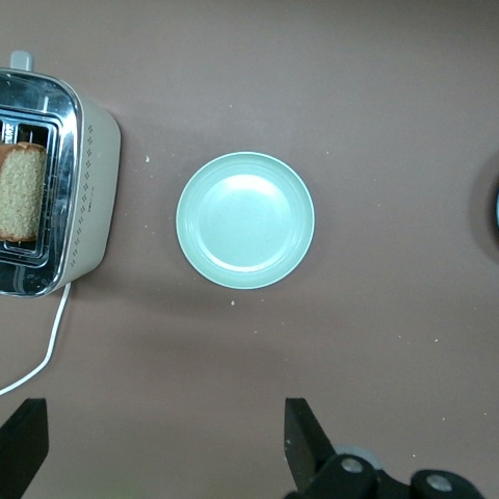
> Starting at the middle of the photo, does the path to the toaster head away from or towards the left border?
towards
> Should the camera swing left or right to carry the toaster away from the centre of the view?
right
